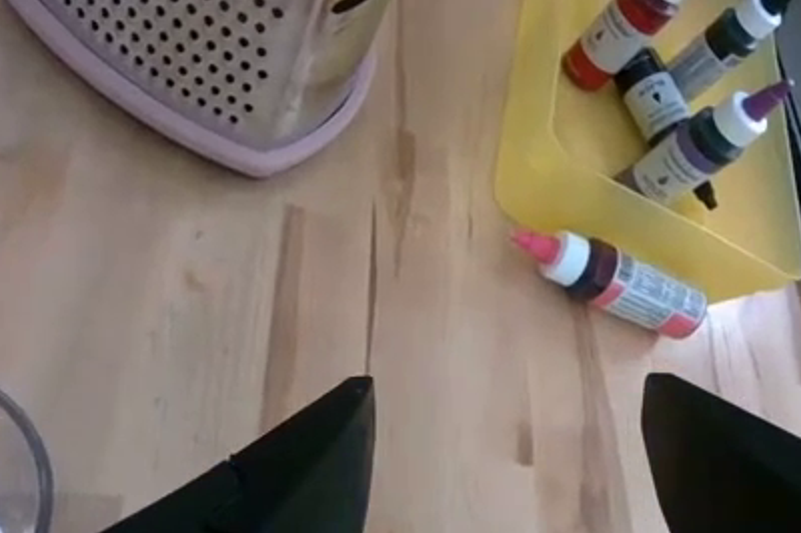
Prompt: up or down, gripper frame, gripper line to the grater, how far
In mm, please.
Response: 63 mm up.

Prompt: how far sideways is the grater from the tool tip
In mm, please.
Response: 99 mm to the left.

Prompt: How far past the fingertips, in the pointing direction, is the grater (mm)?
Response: 158 mm.

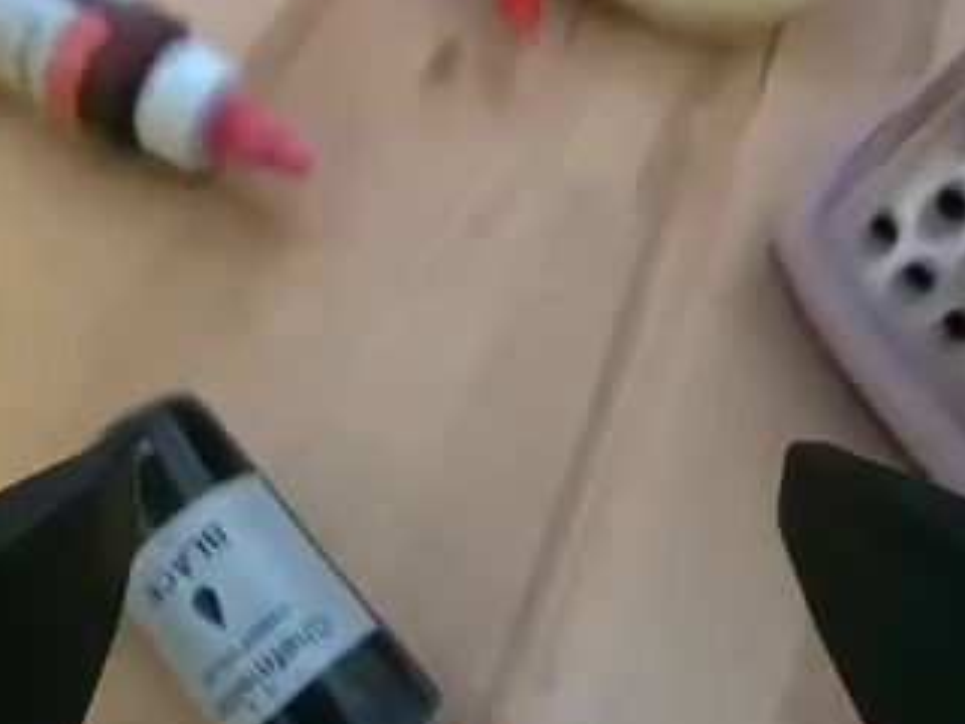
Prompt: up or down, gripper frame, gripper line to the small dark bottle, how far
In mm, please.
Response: 60 mm down.

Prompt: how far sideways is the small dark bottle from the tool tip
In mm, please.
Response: 23 mm to the left.

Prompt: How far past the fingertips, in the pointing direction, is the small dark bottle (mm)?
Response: 37 mm.

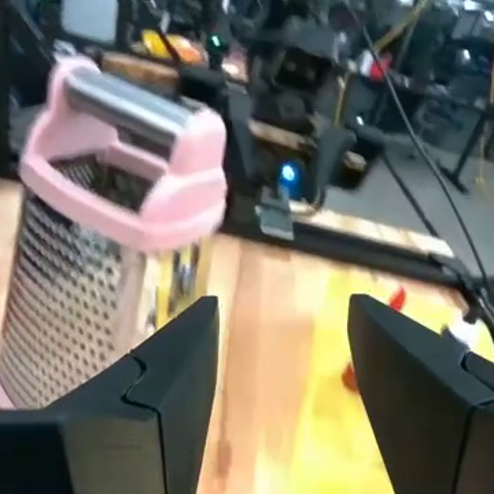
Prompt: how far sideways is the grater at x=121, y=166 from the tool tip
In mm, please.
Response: 100 mm to the left.

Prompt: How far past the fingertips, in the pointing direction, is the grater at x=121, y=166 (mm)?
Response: 212 mm.

